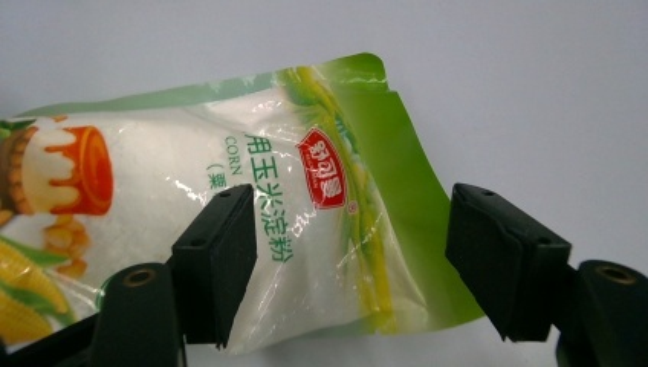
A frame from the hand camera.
* **the bag at (x=295, y=243) camera range:** 5.6 in
* **the spot at (x=38, y=86) camera range:** 6.7 in
* **the spot at (x=38, y=86) → the bag at (x=295, y=243) length:** 6.1 in
* **deeper of the spot at (x=428, y=110) and the spot at (x=469, y=276):** the spot at (x=428, y=110)
* **camera-to-spot at (x=367, y=141) distance:** 5.9 in
* **range to the spot at (x=605, y=153):** 8.9 in
* **depth reading for the spot at (x=437, y=144):** 8.1 in
* **the spot at (x=367, y=141) distance from the spot at (x=605, y=153):** 7.5 in
